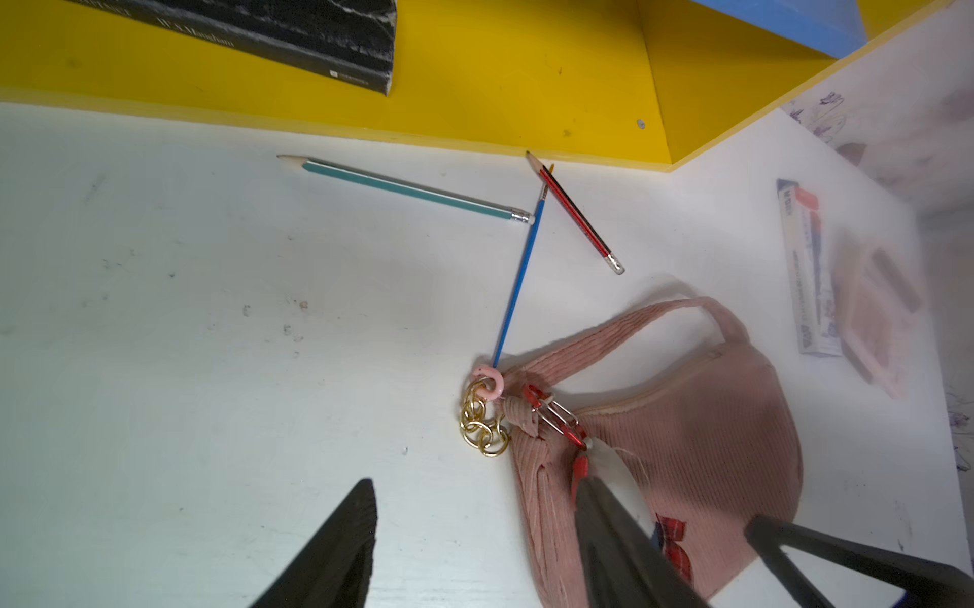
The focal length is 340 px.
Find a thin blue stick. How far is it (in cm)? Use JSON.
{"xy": [532, 233], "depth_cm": 25.7}
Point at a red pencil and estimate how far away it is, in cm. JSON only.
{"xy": [543, 172], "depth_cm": 26.3}
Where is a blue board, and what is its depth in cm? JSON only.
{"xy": [823, 24], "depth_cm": 18.7}
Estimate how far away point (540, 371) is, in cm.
23.6
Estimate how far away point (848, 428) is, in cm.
37.1
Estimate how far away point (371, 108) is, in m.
0.218
